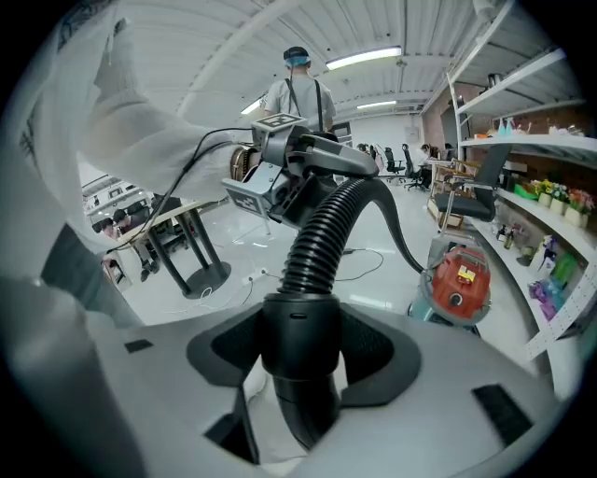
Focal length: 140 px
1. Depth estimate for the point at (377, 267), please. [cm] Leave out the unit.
105
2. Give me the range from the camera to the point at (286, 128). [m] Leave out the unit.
0.16
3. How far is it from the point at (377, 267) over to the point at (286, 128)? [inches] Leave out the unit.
46
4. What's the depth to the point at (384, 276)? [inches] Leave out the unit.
37
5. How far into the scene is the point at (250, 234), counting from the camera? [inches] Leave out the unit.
85
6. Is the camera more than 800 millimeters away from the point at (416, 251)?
Yes
